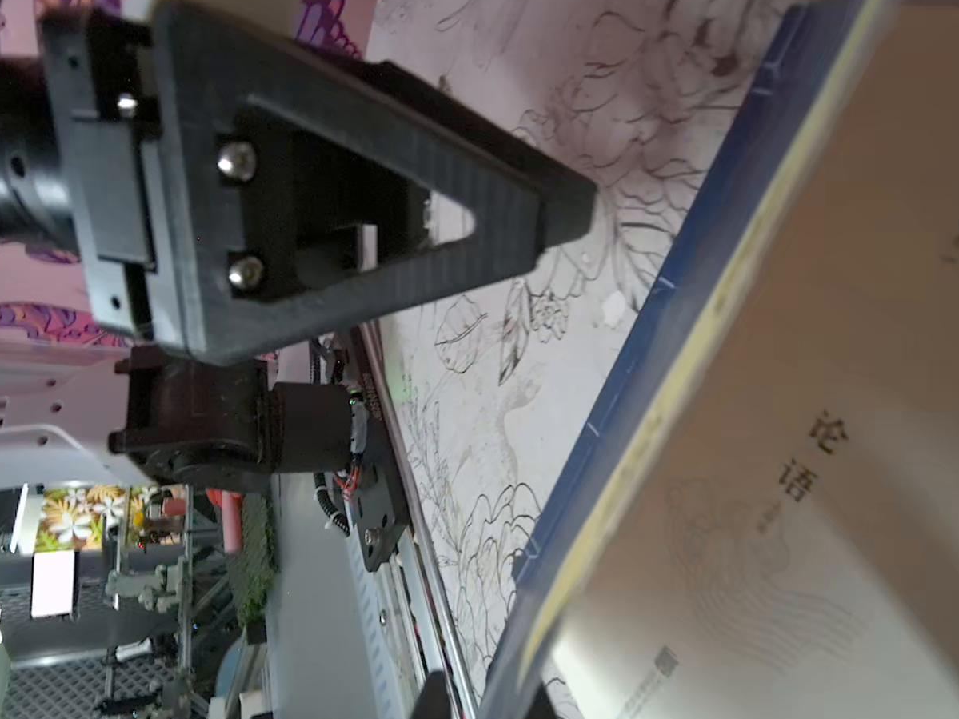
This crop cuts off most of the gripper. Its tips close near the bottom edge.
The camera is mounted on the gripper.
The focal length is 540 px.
The alignment correction needed for the pages at (889, 422) in the end effector's frame is 9.2 cm to the right and 2.8 cm up.
From where the picture was taken, the pages at (889, 422) are about 11.9 cm away.
